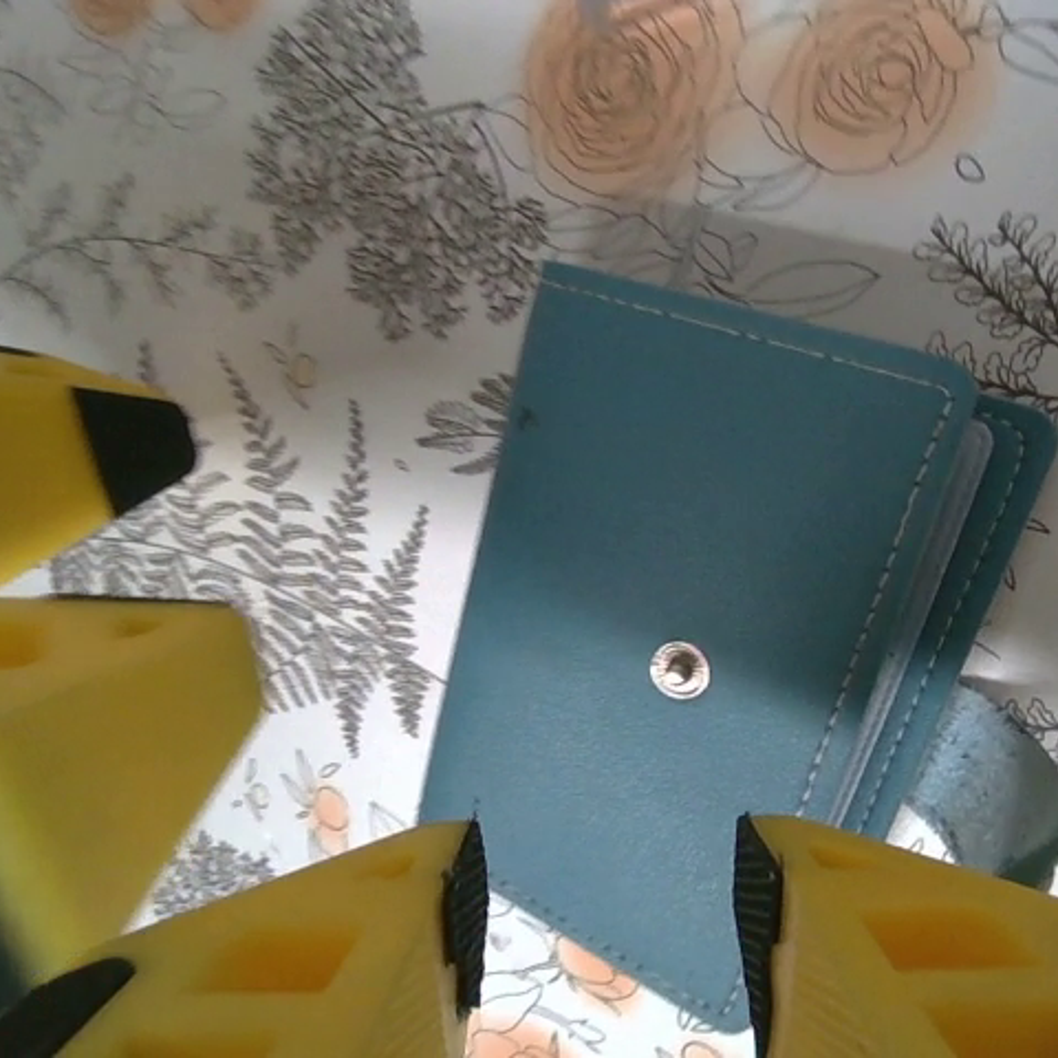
[request] Teleop here, how wide is the wallet at x=717, y=640 so I can set the jaws?
[reply] 0.075m
